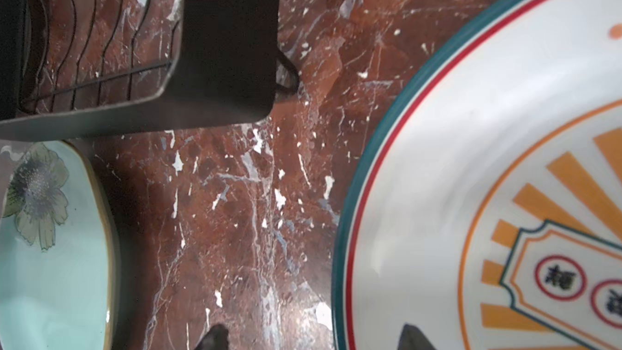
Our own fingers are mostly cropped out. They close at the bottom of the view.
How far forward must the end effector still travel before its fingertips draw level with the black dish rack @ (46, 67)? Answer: 25.0 cm.
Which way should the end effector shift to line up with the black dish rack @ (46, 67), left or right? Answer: Left.
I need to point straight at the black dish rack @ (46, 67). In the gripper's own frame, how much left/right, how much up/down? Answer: Left by 26.6 cm, up by 2.7 cm.
